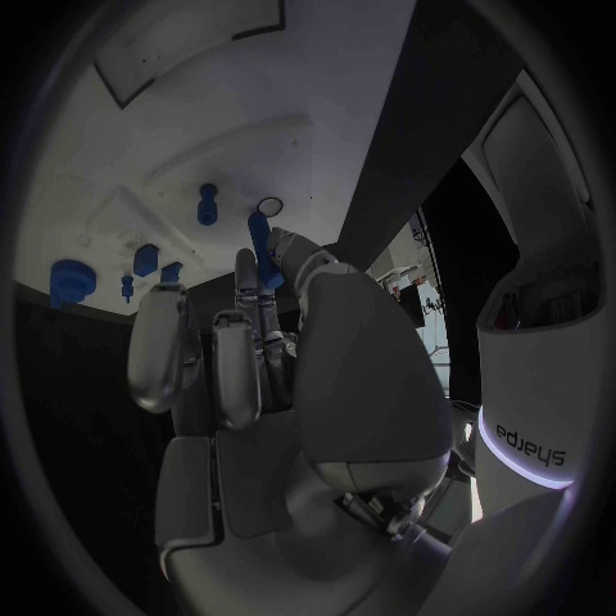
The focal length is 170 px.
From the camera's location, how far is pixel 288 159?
0.330ft

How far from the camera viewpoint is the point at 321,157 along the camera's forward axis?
109 mm

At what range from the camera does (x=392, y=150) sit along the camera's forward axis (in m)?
0.111

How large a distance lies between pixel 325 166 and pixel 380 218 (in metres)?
0.133

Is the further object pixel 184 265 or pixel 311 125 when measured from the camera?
pixel 184 265

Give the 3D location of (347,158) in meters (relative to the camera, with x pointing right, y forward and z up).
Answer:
(0.035, 0.115, 0.094)

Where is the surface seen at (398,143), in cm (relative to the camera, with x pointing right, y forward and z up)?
(7.8, 10.4, 10.8)

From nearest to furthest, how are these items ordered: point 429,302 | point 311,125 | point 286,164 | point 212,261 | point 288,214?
1. point 311,125
2. point 286,164
3. point 288,214
4. point 212,261
5. point 429,302

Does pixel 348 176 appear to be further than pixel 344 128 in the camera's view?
Yes

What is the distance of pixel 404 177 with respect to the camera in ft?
0.474

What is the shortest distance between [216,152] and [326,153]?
0.076m

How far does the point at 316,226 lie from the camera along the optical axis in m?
0.195

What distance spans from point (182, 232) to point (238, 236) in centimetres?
5.5

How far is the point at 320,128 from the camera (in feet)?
0.289

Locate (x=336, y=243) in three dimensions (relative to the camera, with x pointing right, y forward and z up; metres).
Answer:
(0.050, 0.250, 0.077)

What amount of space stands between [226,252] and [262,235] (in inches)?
2.70

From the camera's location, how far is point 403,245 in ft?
4.971

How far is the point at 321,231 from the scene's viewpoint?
0.208 m

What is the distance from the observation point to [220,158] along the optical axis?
0.082m

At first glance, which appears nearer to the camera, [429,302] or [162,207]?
[162,207]

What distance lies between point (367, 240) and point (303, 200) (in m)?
0.167

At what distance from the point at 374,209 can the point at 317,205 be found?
0.080m

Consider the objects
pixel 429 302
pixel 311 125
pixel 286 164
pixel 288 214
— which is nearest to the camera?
pixel 311 125
